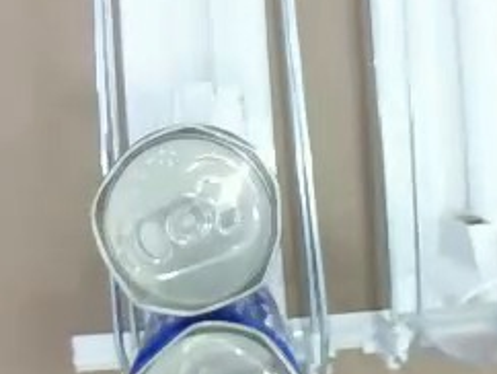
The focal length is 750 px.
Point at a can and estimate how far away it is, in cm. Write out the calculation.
Position in the image: (183, 214)
Opposite edges: (185, 126), (185, 313)
Span in the image = 313 − 126 = 187 px
Real span ≈ 5.0 cm
Depth = focal length × real span ÷ span in the image = 750 × 5.0 ÷ 187 = 20.1 cm
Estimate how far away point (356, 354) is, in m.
0.35
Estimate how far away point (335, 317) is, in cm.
34.6
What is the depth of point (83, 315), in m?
0.34
